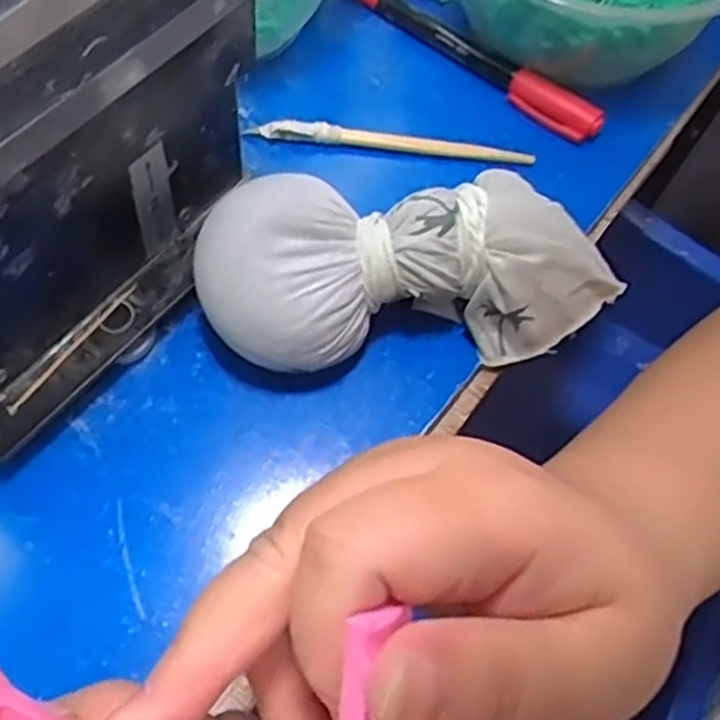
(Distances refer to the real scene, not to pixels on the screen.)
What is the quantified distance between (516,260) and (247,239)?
89 mm

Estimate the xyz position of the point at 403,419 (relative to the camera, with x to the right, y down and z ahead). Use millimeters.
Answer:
(14, 20, 276)

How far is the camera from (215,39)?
0.220m

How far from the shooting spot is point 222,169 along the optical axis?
28.0 cm

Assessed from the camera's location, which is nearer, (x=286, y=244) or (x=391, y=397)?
(x=286, y=244)

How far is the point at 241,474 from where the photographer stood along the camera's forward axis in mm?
262

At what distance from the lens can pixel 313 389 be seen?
27.8 cm

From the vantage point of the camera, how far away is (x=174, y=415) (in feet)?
0.888

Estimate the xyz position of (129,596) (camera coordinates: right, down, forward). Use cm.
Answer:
(-7.2, 7.3, 24.3)

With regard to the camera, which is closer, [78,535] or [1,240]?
[1,240]

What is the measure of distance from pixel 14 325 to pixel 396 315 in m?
0.134

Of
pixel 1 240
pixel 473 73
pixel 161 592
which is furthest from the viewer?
pixel 473 73

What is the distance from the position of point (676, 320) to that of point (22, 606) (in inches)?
14.24

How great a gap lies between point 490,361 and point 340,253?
7.1 centimetres

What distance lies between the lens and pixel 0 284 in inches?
8.54

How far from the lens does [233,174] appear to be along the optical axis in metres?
0.294

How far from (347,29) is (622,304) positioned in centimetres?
21.3

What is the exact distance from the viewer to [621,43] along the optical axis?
0.314 metres

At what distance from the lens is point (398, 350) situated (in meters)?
0.289

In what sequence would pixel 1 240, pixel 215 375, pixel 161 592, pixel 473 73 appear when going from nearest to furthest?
pixel 1 240, pixel 161 592, pixel 215 375, pixel 473 73

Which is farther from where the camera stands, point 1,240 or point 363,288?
point 363,288

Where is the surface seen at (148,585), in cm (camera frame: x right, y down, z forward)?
(-6.7, 7.0, 24.5)

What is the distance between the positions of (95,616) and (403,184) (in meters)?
0.203
